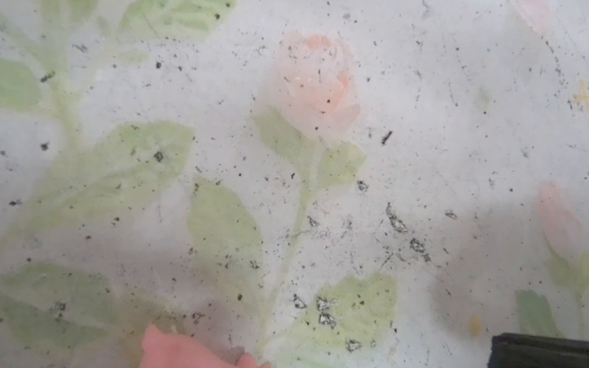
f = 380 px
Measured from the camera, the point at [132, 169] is 133 mm away.
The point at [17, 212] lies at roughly 117 mm from the camera.
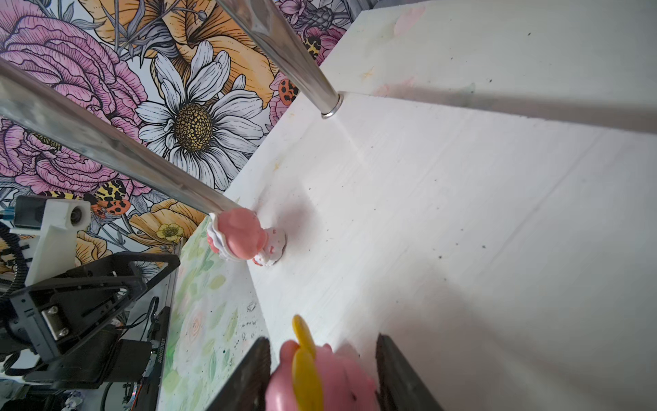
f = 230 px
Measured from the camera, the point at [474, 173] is 121 mm away.
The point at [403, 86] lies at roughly 295 mm from the camera.
